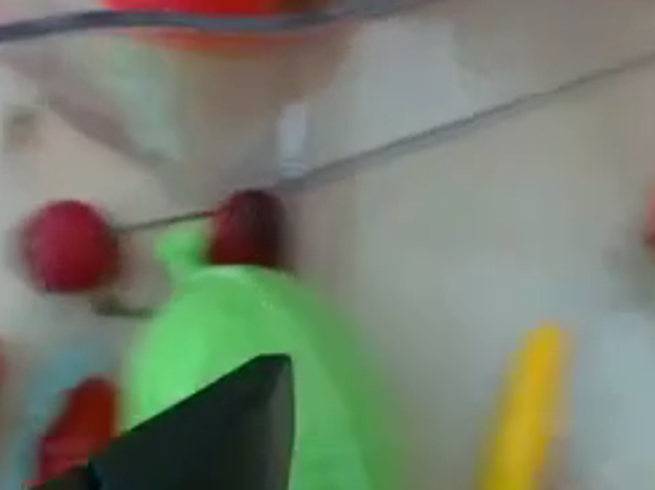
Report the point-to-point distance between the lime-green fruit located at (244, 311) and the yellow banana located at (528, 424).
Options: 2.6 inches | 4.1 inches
2.6 inches
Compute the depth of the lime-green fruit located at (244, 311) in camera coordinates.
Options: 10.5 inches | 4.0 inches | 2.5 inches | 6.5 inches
6.5 inches
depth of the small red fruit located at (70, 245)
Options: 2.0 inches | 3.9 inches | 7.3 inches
7.3 inches
